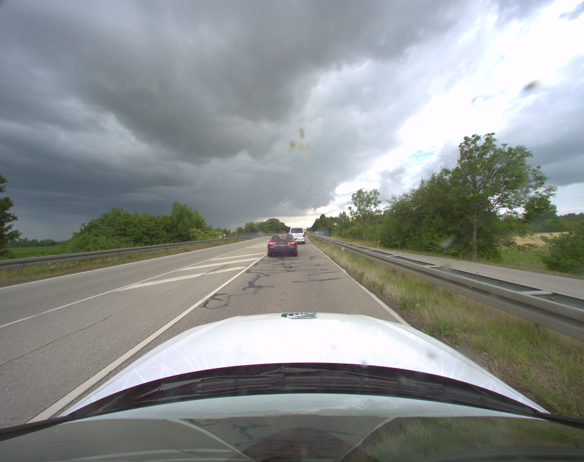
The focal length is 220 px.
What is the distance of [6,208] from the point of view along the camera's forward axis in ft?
47.2

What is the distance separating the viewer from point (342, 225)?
129 feet

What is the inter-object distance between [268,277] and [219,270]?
8.06 feet

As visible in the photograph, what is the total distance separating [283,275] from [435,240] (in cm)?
1051

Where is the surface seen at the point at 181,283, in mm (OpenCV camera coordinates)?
(-3495, 1614, 6652)

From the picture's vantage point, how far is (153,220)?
75.5 ft

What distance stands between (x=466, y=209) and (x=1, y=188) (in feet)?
101

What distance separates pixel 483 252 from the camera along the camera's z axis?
12.0m

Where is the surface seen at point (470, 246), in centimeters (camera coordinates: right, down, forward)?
(938, 91, 1177)

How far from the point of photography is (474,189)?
10.9 metres

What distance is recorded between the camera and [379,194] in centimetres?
2466

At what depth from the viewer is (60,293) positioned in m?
5.77

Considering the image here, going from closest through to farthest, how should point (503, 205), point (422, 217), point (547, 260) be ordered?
point (547, 260) → point (503, 205) → point (422, 217)

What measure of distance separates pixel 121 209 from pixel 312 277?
26286 millimetres

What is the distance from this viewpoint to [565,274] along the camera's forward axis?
6740mm

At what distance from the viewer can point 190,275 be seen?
7.84m

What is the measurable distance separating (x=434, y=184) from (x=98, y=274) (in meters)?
17.0

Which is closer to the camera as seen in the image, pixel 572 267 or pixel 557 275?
pixel 557 275

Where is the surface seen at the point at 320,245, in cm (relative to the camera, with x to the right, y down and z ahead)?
(214, 135, 1910)

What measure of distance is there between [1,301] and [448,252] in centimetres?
1726

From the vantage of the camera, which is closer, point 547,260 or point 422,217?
point 547,260

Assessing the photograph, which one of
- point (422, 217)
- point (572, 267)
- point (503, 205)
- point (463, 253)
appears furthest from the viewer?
point (422, 217)

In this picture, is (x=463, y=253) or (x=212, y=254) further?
(x=212, y=254)
